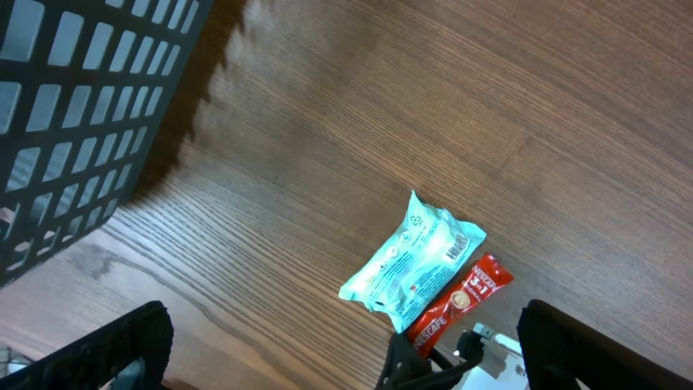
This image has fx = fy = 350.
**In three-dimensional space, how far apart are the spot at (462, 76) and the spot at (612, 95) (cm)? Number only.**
13.4

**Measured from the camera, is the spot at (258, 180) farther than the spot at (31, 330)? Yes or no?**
no

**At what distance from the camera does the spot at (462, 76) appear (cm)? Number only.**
31.5

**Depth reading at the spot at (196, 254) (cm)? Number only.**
37.1

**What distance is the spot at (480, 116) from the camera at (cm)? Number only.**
32.2

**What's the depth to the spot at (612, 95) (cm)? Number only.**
31.1

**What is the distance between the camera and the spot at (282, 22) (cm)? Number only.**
31.4

